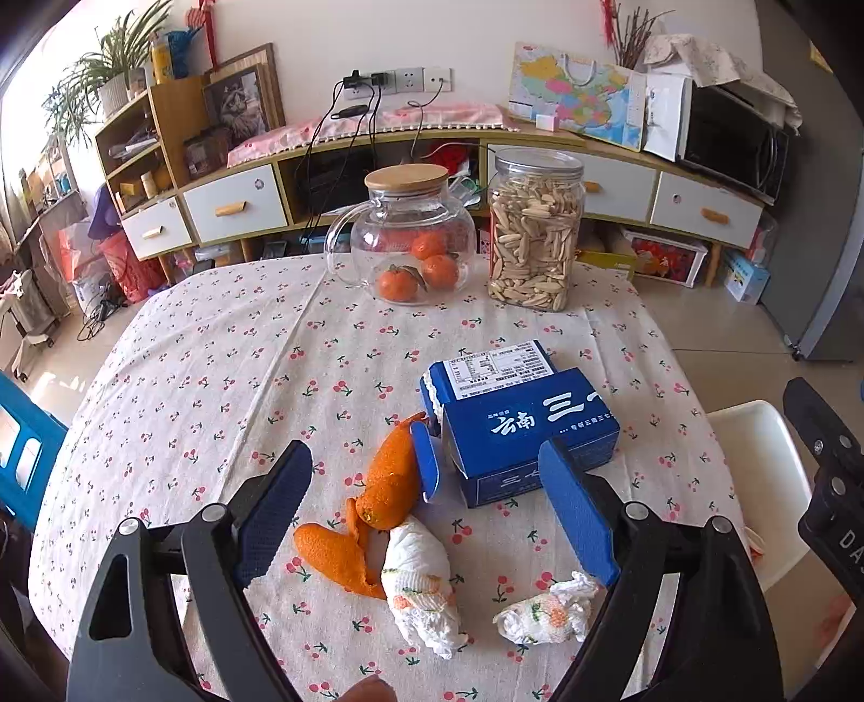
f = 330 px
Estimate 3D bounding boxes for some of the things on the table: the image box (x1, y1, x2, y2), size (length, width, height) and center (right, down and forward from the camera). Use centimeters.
1. crumpled white tissue: [381, 516, 468, 659], [8.5, 3.6, 2.9], [-0.5, 13.2, 14.9] cm

